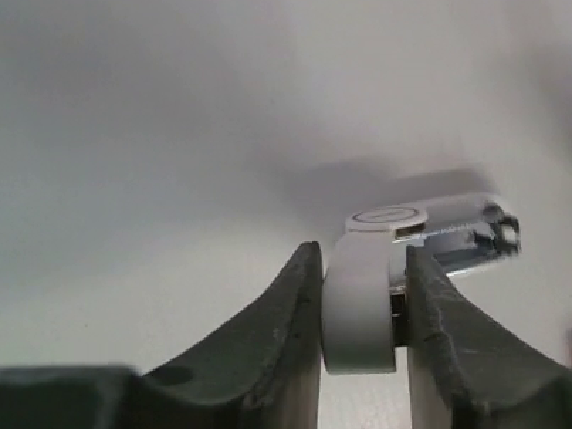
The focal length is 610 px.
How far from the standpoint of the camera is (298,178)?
19.4 centimetres

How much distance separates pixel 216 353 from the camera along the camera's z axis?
86 mm

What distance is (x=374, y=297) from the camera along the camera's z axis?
12.6cm

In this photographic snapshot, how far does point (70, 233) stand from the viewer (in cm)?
17.6

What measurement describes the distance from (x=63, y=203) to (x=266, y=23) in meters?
0.078

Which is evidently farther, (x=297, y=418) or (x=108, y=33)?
(x=108, y=33)

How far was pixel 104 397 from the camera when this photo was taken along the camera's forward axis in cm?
3.8

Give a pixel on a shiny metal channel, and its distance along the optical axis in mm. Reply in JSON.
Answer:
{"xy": [466, 235], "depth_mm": 184}

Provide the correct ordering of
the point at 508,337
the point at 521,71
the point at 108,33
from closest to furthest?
the point at 508,337 < the point at 108,33 < the point at 521,71

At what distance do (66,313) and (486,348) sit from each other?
0.128 m

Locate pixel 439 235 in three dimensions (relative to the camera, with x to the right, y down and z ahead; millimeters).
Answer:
(47, 6, 182)

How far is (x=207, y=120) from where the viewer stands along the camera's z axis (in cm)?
18.5

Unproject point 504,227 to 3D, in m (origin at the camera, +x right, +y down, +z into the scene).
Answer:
(0.069, 0.004, 0.187)

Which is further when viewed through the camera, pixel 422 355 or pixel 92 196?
pixel 92 196

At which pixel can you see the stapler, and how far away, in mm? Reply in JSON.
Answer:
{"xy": [361, 326], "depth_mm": 124}

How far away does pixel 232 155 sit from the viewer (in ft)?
0.615

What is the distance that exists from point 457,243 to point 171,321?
0.088 meters

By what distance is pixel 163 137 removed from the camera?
0.595 feet
